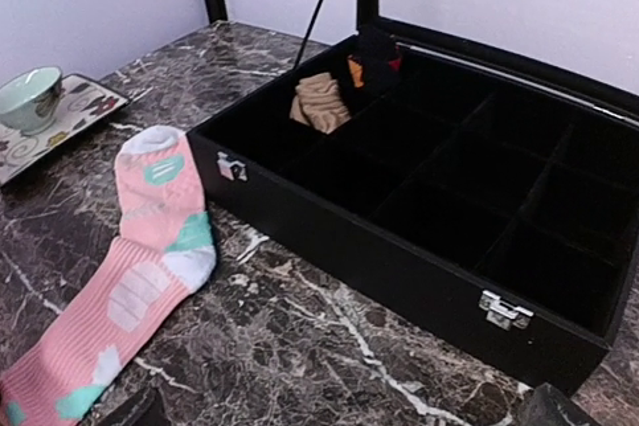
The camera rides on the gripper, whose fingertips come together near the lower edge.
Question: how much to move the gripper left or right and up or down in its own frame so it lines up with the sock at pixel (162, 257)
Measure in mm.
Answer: 149 left / 112 down

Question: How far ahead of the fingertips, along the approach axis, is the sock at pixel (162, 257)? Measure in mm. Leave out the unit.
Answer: 226

